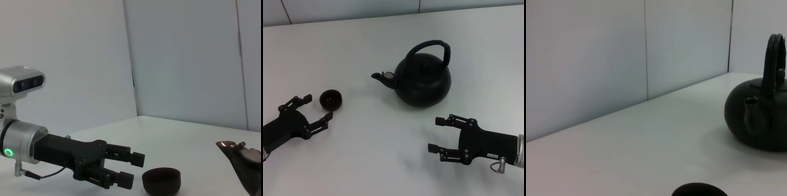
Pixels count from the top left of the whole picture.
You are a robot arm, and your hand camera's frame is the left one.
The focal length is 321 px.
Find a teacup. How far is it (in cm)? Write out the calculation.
Pixel: (162, 182)
Edges: (142, 183), (180, 183)
Span in the image = 180 - 142 = 38 px
Real span ~ 4.9 cm
Depth = focal length * real span / span in the image = 321 * 4.9 / 38 = 41.4 cm
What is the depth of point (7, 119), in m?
0.452
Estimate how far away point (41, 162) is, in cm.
67.1
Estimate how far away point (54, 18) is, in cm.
82.6
